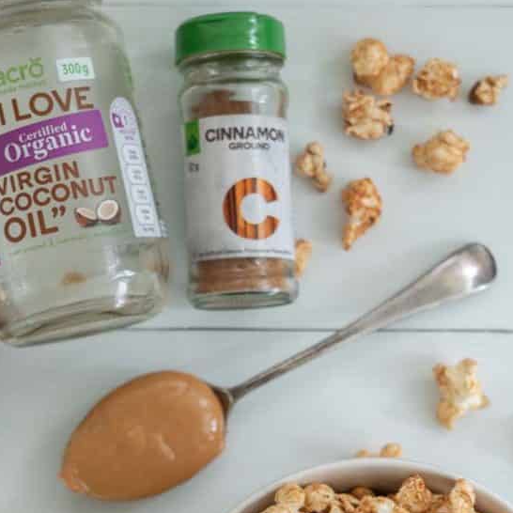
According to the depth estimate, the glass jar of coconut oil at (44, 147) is 58.1 cm from the camera.
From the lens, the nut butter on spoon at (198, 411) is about 61.8 cm away.
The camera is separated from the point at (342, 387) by 63.8 cm.
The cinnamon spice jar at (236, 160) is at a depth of 60.2 cm.
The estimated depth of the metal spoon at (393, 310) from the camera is 63.0 cm.
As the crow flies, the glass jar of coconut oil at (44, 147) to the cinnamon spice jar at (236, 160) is 6.7 cm.
